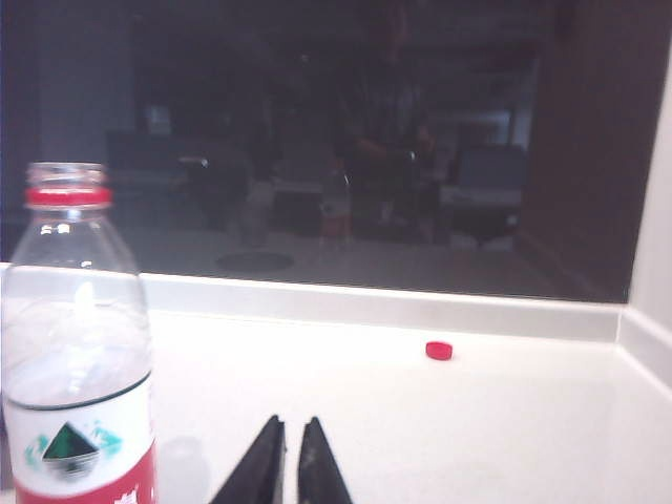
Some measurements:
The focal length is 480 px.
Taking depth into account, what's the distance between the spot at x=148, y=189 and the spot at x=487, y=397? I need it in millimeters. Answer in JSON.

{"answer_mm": 521}

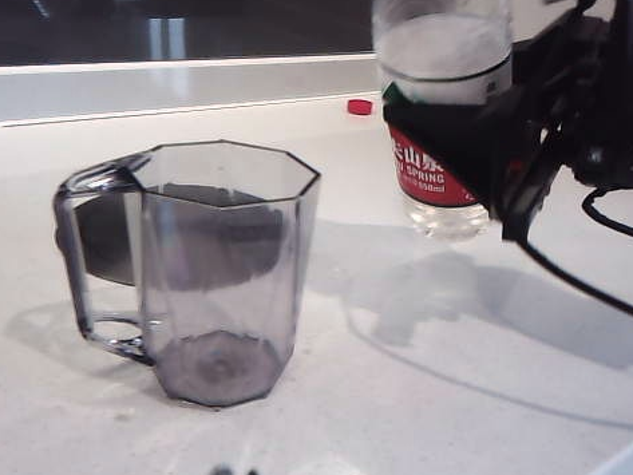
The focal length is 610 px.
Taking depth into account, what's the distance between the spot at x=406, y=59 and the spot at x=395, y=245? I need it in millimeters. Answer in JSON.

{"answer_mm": 162}

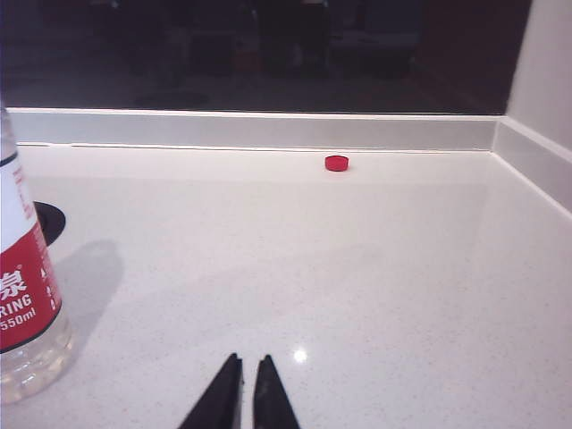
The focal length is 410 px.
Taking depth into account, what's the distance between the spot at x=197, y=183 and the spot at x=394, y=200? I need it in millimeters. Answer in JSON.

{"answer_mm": 244}

